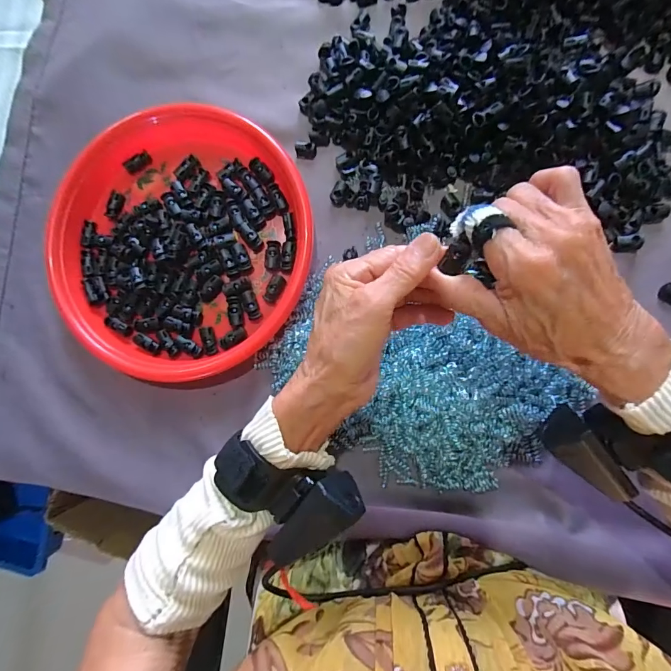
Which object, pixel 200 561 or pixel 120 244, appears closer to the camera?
pixel 200 561

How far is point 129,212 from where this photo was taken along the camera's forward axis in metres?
0.39

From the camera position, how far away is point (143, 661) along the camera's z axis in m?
0.23

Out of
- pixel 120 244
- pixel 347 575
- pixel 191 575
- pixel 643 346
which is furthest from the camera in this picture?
pixel 120 244

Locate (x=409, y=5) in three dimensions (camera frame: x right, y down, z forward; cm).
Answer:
(7.2, -32.0, 38.0)

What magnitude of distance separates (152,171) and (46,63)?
0.547 ft

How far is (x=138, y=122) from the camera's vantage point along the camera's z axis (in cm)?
38.2

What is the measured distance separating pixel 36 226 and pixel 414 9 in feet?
1.45

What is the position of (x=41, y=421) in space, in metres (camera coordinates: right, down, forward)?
(-0.302, 0.088, 0.402)

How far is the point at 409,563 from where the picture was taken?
30.3 cm

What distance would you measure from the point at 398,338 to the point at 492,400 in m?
0.09

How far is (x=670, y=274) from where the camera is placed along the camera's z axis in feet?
1.12

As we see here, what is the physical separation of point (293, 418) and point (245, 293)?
0.570 feet

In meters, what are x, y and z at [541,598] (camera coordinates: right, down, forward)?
(0.133, 0.169, 0.251)

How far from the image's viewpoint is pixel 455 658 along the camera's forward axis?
21.9 centimetres

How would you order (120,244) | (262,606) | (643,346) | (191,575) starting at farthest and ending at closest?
(120,244) > (262,606) > (191,575) > (643,346)

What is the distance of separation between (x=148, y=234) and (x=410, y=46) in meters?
0.30

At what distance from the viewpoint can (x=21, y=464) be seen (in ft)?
1.35

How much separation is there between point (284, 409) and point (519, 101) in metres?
0.32

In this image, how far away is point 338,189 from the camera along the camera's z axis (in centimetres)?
37.2

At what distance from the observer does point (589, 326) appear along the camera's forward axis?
8.18 inches

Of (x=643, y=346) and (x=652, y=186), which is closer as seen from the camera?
(x=643, y=346)

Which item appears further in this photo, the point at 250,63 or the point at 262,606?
the point at 250,63
